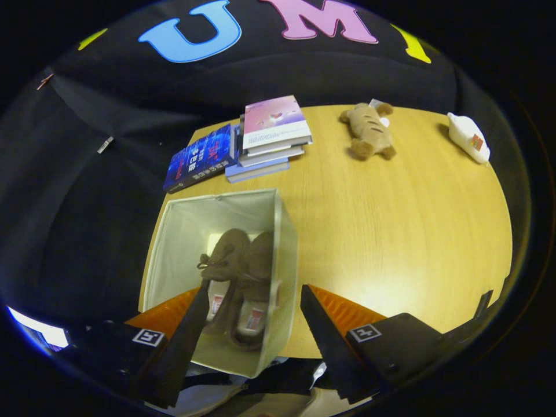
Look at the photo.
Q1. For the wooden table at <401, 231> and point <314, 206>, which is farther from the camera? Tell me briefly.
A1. Point <314, 206>, by depth.

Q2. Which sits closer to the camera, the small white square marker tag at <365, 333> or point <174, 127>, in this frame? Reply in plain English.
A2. The small white square marker tag at <365, 333>, by the look of it.

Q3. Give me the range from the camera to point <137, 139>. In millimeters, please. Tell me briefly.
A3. Depth: 721 millimeters.

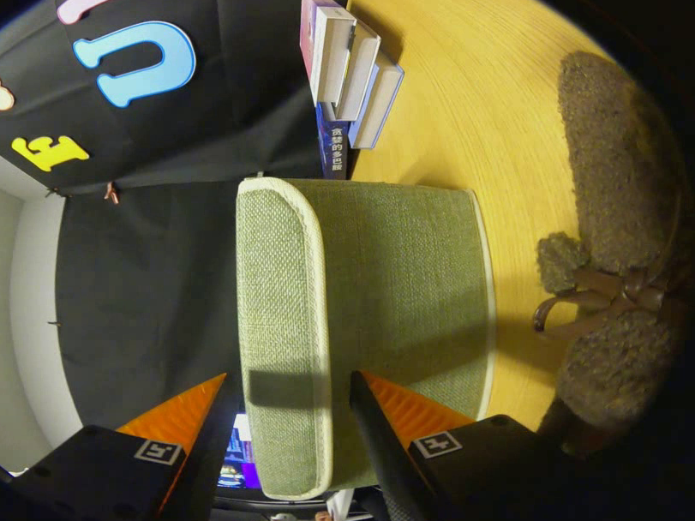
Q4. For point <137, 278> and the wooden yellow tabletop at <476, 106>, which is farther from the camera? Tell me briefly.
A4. Point <137, 278>, by depth.

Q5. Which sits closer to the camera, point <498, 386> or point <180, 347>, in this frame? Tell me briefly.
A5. Point <498, 386>, by the look of it.

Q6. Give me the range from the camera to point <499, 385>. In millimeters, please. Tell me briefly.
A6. Depth: 179 millimeters.

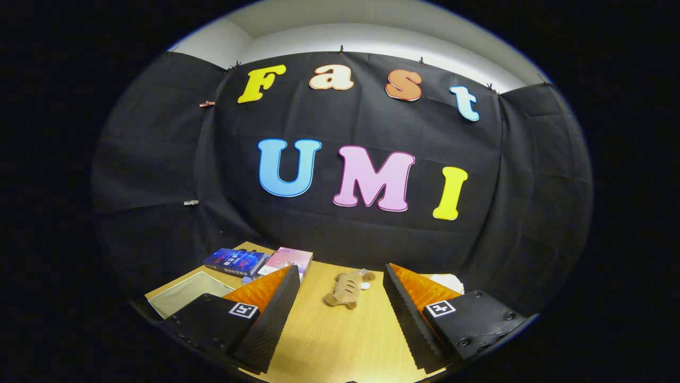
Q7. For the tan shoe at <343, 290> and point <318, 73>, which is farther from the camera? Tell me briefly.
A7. Point <318, 73>, by depth.

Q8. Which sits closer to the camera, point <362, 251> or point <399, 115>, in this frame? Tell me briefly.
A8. Point <399, 115>, by the look of it.

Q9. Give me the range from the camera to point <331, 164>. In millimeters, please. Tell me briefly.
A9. Depth: 816 millimeters.

